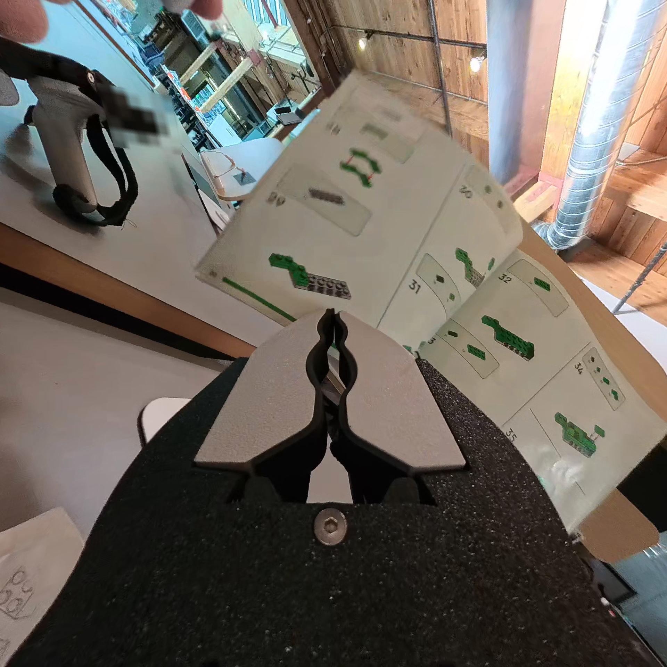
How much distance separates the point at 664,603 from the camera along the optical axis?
2276 millimetres

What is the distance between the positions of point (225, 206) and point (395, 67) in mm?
4830

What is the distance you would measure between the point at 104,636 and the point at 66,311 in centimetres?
30.5

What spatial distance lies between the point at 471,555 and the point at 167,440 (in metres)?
0.07

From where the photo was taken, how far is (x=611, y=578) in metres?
1.67

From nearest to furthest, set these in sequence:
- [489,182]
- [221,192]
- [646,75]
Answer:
[489,182] < [221,192] < [646,75]

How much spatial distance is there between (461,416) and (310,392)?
42mm

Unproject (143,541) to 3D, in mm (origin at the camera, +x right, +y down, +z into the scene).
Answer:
(-34, 37, 50)

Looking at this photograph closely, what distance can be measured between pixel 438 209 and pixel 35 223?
31.2 cm

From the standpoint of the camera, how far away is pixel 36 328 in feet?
0.72

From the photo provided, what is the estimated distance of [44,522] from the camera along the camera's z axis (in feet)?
0.47

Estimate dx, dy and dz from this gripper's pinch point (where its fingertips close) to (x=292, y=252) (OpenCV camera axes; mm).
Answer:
(-23, -34, 11)

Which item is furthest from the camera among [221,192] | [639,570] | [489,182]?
[639,570]

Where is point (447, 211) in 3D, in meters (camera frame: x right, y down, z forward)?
(0.080, -0.086, 0.196)

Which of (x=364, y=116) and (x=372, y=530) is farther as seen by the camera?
(x=364, y=116)

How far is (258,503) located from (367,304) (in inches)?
5.09

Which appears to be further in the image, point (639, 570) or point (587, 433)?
point (639, 570)

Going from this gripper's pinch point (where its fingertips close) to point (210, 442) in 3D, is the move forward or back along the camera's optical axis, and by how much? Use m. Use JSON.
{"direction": "back", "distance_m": 0.076}

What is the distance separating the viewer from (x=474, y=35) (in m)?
2.83

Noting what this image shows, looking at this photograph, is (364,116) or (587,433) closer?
(364,116)

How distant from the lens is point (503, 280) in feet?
0.78

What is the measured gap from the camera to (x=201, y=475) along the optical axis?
6.1 cm

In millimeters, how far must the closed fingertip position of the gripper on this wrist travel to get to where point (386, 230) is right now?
71

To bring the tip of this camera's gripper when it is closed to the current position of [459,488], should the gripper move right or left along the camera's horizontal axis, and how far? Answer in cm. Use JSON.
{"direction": "right", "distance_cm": 2.6}

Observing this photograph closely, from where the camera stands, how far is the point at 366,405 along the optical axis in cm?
7.8

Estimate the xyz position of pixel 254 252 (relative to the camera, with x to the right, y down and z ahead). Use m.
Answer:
(-0.042, -0.043, 0.148)

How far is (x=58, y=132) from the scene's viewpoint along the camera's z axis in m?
0.25
